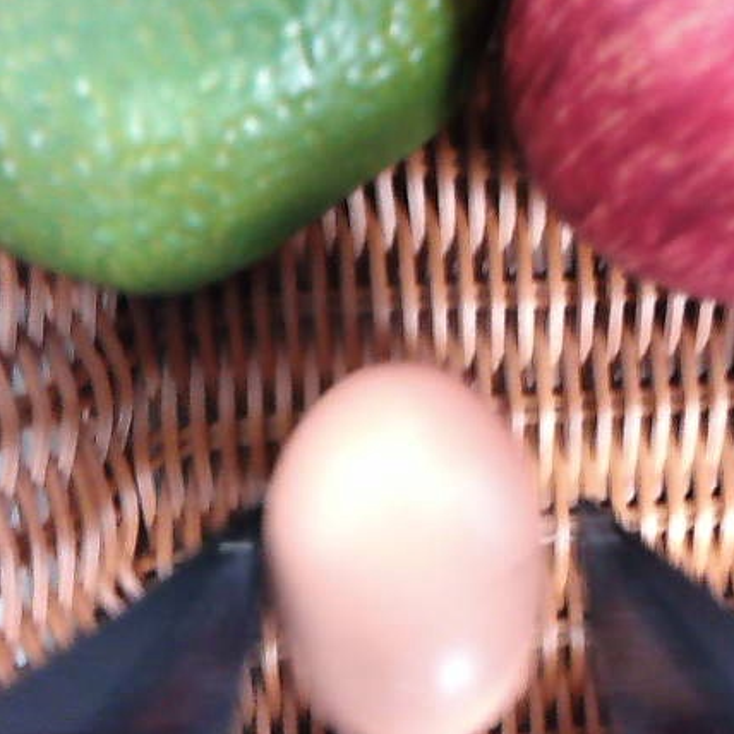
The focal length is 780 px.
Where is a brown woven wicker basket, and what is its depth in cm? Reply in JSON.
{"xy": [62, 431], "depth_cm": 12.8}
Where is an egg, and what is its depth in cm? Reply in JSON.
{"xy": [405, 554], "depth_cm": 10.6}
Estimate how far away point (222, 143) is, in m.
0.086
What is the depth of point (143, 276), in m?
0.098
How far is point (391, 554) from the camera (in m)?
0.106
